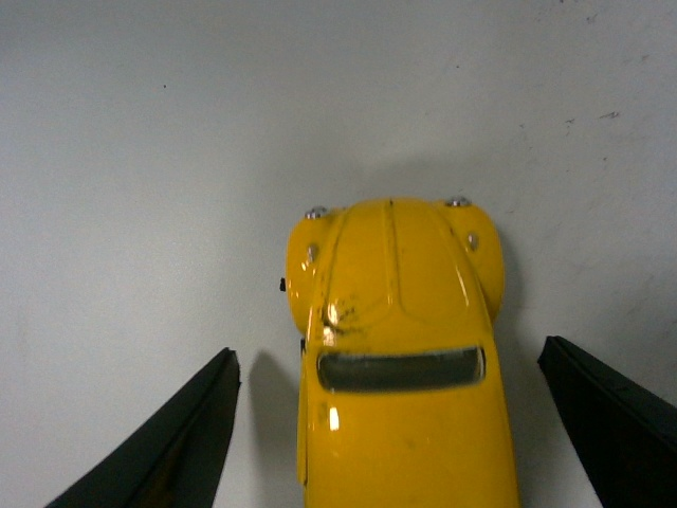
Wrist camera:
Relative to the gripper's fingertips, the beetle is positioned 3 mm to the right, 16 mm up and 16 mm back.
